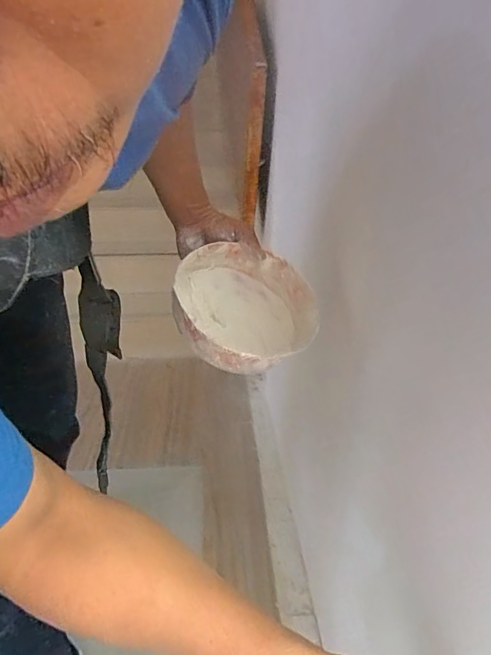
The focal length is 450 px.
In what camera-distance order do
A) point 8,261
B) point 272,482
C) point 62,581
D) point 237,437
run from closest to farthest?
1. point 8,261
2. point 62,581
3. point 272,482
4. point 237,437

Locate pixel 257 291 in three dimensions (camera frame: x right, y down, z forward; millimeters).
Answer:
(18, -55, 696)

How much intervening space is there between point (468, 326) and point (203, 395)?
1303 millimetres

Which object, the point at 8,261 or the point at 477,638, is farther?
the point at 477,638

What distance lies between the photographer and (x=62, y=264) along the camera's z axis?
0.880 feet

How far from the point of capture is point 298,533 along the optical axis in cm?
105.5

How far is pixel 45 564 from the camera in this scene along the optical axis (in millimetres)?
315

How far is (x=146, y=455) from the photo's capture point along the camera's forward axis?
128.2 centimetres

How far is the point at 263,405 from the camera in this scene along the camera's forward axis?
147.8 cm

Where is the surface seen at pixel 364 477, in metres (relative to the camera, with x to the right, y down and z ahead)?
(0.159, 0.200, 0.602)

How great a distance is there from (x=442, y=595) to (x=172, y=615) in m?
0.24

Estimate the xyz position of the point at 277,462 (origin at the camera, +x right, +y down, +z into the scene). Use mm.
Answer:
(89, 376, 1250)

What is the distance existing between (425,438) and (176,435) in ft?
3.44

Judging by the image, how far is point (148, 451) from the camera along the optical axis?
1.30 meters

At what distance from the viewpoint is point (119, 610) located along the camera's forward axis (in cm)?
32.0

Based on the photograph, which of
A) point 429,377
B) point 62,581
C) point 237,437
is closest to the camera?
point 62,581

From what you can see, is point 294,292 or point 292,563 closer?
point 294,292

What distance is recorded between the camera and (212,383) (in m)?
1.65

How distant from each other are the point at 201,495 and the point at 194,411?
36.8 centimetres

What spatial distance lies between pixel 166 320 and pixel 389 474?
1389 mm

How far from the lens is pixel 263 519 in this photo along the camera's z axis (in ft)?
3.66

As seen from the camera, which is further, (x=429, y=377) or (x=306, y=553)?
(x=306, y=553)

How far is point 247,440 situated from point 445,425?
3.398 ft
